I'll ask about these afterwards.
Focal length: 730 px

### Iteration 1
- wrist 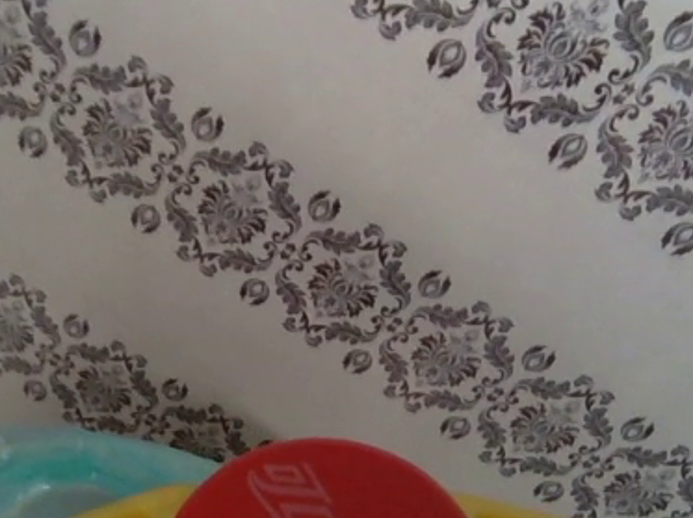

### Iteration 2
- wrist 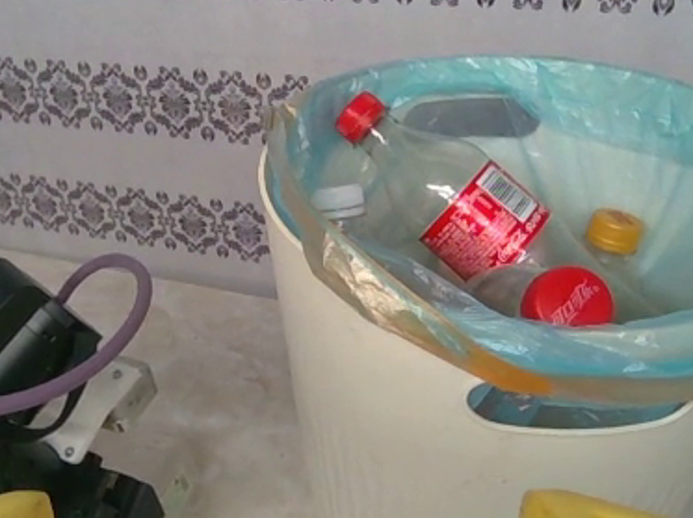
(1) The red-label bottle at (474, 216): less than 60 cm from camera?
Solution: Yes.
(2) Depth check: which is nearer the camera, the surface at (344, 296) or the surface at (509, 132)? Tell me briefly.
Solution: The surface at (344, 296), by the look of it.
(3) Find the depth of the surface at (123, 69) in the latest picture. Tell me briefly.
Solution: Maybe 65.2 cm.
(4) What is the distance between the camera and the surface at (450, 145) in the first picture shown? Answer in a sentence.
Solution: The depth is 29.2 cm.
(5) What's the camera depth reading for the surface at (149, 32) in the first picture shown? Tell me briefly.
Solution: Close to 28.2 cm.
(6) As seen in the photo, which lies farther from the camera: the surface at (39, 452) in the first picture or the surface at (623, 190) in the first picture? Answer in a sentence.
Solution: That would be the surface at (623, 190) in the first picture.
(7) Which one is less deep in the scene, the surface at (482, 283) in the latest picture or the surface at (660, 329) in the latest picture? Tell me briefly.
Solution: The surface at (660, 329) in the latest picture, it seems.
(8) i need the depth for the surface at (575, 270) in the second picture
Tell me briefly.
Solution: Looks like 27.4 cm.
